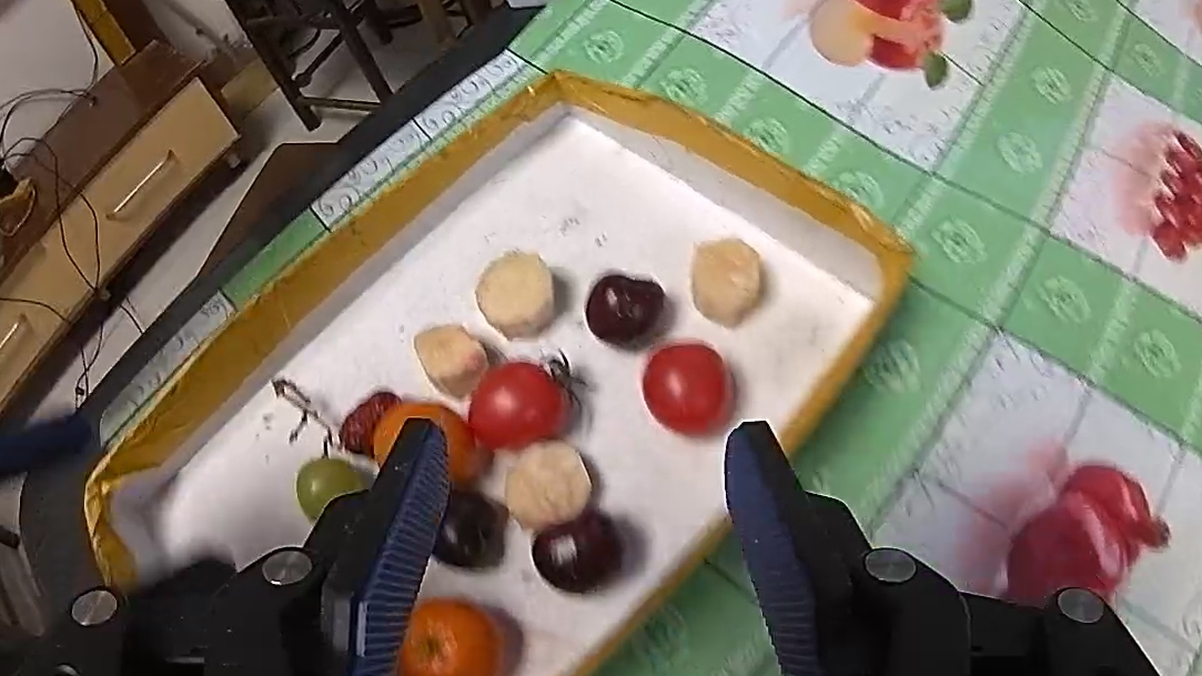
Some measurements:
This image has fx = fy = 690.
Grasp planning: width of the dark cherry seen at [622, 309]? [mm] 28 mm
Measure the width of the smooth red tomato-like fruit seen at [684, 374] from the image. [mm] 30 mm
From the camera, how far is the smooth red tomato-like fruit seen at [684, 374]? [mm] 220 mm
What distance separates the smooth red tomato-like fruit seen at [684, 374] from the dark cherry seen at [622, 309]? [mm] 36 mm
